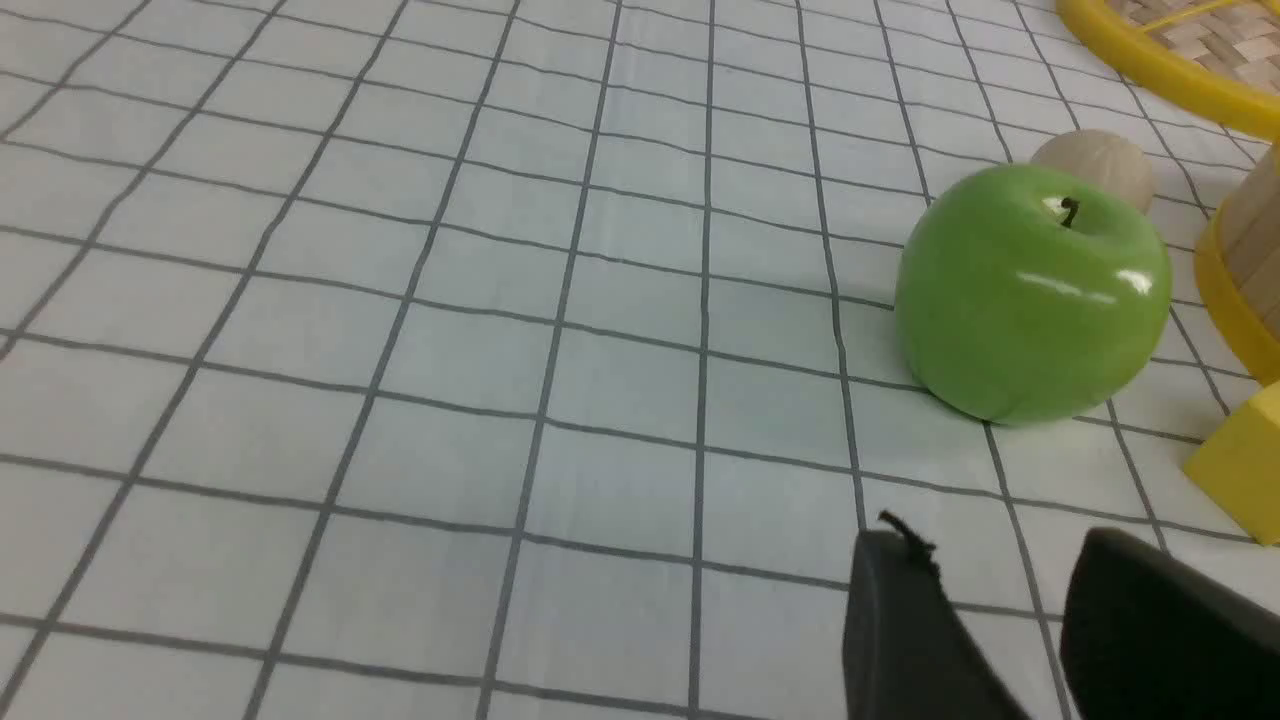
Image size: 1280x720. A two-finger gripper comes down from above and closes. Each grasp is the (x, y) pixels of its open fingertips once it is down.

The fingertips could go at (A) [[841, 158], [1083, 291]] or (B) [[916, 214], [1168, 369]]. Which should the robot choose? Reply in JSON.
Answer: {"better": "B", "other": "finger_hits_object"}

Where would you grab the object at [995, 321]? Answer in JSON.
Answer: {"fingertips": [[892, 229], [1163, 379]]}

